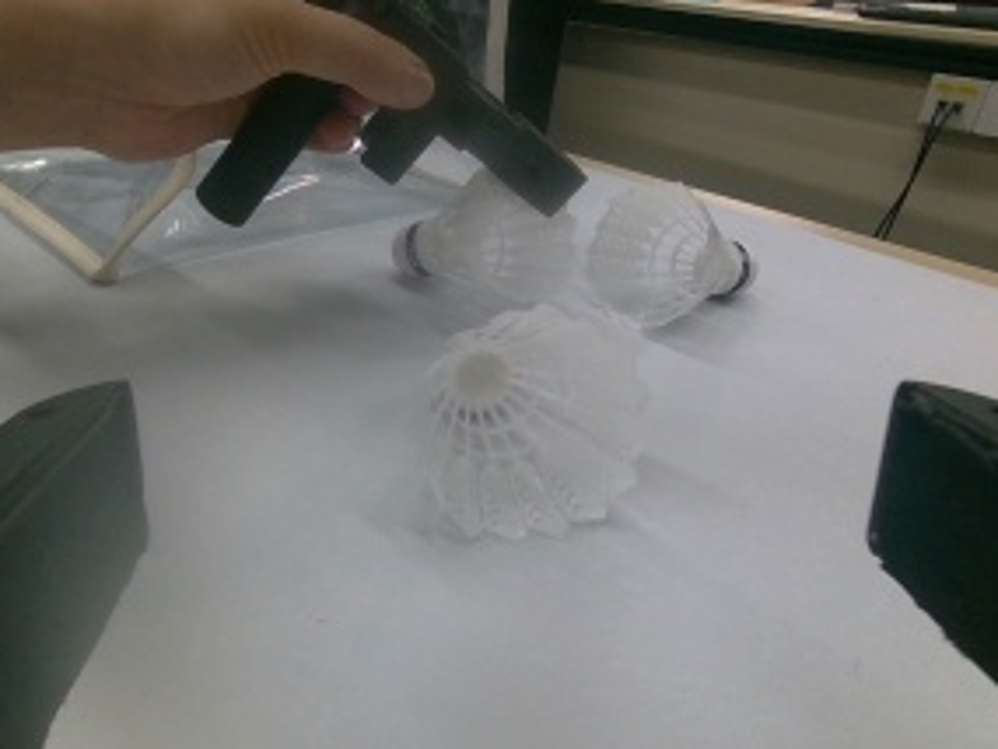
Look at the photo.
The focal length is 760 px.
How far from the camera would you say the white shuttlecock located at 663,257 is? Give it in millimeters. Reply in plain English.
Seen from the camera, the white shuttlecock located at 663,257 lies at a depth of 330 millimeters.
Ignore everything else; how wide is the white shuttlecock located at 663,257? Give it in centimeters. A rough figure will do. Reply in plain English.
Width-wise, the white shuttlecock located at 663,257 comes in at 6 centimeters.
